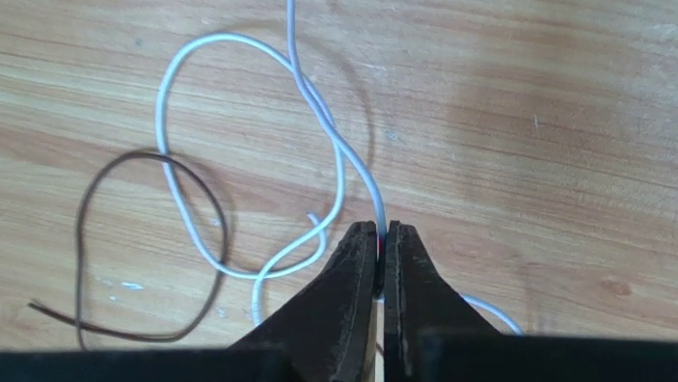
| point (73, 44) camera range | 20 cm |
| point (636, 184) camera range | 17 cm |
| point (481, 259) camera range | 19 cm |
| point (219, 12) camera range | 18 cm |
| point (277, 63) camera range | 18 cm |
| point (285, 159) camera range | 20 cm |
